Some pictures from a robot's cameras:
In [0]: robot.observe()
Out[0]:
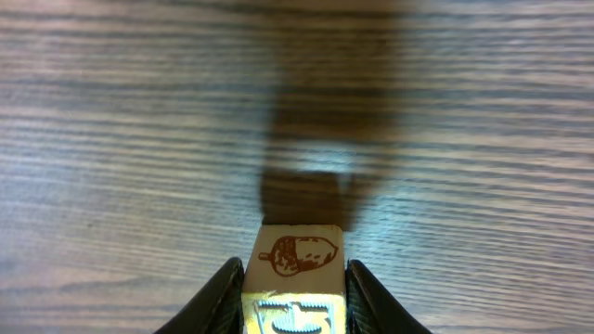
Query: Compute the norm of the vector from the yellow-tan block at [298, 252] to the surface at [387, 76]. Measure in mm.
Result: 58
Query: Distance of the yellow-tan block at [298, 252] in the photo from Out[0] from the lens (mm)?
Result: 95
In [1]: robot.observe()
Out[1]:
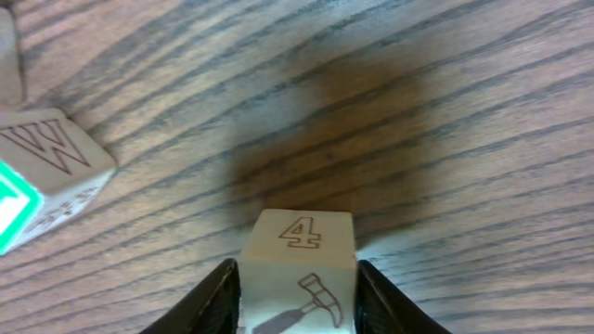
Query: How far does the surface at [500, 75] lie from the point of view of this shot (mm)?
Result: 83
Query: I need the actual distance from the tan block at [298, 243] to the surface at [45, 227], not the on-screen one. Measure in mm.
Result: 83
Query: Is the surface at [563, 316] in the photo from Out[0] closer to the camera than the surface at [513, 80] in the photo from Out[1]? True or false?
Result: False.
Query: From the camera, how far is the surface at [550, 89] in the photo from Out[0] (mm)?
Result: 75
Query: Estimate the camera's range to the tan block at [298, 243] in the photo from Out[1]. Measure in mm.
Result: 87
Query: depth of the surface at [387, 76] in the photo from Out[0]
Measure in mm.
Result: 80
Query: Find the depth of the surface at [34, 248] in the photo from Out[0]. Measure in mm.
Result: 141
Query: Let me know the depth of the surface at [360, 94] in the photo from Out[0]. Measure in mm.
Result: 83
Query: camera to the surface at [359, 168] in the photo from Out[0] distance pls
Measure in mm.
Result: 95
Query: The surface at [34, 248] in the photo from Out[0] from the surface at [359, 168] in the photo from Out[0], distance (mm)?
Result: 155
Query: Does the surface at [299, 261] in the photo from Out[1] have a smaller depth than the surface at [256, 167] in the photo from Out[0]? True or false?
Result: True.
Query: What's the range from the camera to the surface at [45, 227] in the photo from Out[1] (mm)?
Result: 97
